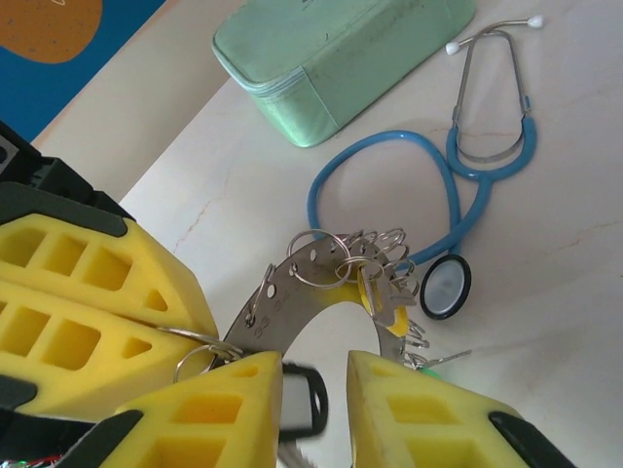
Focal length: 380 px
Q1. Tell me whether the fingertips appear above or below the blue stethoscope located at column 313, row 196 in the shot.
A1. below

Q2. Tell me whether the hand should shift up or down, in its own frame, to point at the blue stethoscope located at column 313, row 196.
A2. down

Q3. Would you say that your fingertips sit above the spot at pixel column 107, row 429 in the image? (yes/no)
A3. yes

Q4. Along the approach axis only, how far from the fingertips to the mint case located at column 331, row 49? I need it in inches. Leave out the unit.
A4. 12.9

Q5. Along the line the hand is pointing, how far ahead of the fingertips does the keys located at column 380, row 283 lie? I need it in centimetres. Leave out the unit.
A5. 4.4

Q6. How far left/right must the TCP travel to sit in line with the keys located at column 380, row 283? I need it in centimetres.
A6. 2.3 to the right

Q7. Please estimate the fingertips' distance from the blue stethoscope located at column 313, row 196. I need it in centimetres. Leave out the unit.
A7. 29.2

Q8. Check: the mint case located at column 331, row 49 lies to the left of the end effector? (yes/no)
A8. no

